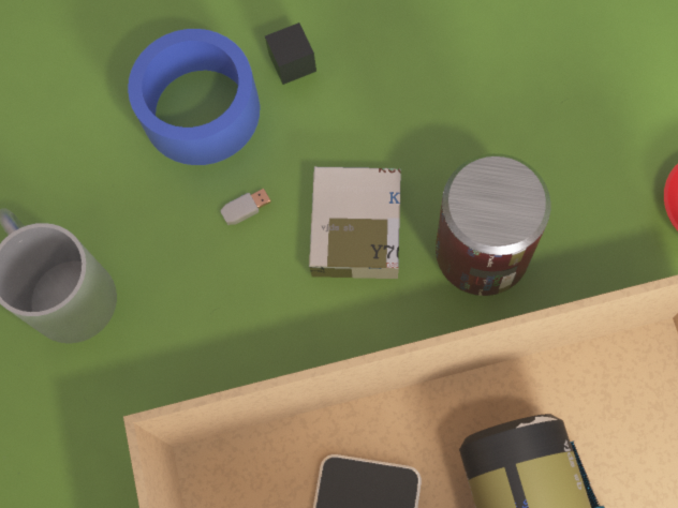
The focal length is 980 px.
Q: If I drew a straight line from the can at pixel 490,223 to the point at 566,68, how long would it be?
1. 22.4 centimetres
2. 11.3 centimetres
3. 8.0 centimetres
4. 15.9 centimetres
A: 1
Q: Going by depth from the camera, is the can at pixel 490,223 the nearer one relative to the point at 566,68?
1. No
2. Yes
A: 2
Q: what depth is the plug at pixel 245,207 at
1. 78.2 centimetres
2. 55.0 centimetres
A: 1
